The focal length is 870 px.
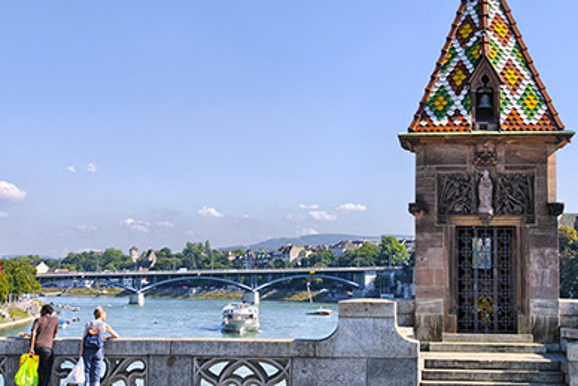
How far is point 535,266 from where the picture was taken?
48.0 feet

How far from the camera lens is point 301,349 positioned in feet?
42.4

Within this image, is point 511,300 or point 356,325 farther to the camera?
point 511,300

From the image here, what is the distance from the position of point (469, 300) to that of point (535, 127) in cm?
324

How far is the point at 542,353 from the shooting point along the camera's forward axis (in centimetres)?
1423

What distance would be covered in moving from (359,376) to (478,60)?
6126 mm

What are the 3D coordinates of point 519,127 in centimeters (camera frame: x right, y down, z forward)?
(396, -113, 1485)

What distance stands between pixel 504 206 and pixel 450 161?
1.20 m

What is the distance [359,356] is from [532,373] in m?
2.67

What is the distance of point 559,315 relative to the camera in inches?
578

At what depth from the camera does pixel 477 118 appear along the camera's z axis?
15304 mm

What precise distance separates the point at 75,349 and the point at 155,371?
1.28m

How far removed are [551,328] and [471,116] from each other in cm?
386

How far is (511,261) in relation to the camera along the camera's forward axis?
49.7 feet

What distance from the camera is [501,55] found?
15.6 meters

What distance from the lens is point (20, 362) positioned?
44.1ft

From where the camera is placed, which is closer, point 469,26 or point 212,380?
point 212,380

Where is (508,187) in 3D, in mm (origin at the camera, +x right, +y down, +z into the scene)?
(3785, -102, 14886)

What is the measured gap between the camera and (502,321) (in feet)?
49.9

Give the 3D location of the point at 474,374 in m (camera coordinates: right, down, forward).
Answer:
(2.78, 2.73, 13.04)
